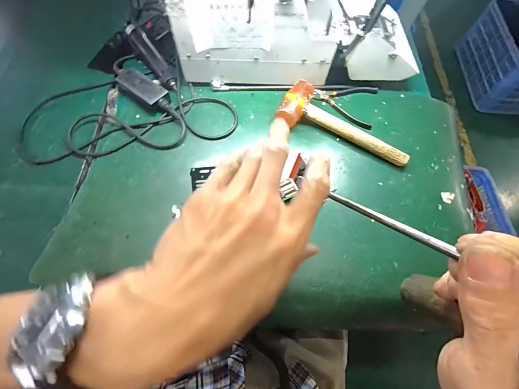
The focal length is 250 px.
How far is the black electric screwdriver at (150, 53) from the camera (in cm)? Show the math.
Opposite edges: (126, 26), (175, 90)
Real size across the line of sight ≈ 18.3 cm
Size in pixels = √((175 - 126)² + (90 - 26)²) = 81 px
Distance from the camera = focal length × real size / size in pixels = 250 × 18.3 / 81 = 56.5 cm
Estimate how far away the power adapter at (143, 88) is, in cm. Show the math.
Opposite edges: (116, 76), (165, 110)
Real size across the line of sight ≈ 12.9 cm
Size in pixels = √((165 - 116)² + (110 - 76)²) = 60 px
Distance from the camera = focal length × real size / size in pixels = 250 × 12.9 / 60 = 53.8 cm
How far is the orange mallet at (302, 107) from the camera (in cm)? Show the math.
Opposite edges: (291, 87), (402, 167)
Real size across the line of sight ≈ 28.6 cm
Size in pixels = √((402 - 291)² + (167 - 87)²) = 137 px
Distance from the camera = focal length × real size / size in pixels = 250 × 28.6 / 137 = 52.2 cm
